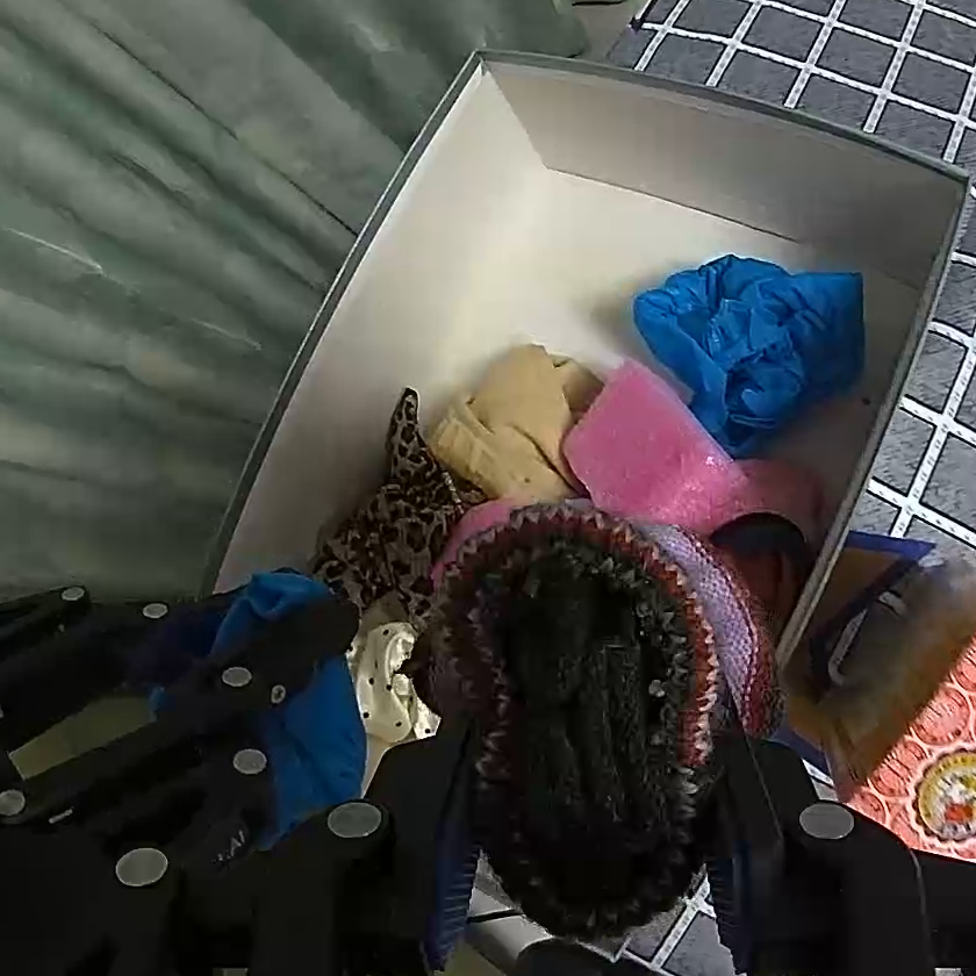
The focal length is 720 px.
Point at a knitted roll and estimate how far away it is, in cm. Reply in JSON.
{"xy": [574, 641], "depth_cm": 9.2}
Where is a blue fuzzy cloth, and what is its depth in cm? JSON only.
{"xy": [755, 337], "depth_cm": 25.6}
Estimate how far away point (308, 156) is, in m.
0.694
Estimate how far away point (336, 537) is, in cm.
30.0
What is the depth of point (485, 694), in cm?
9.1
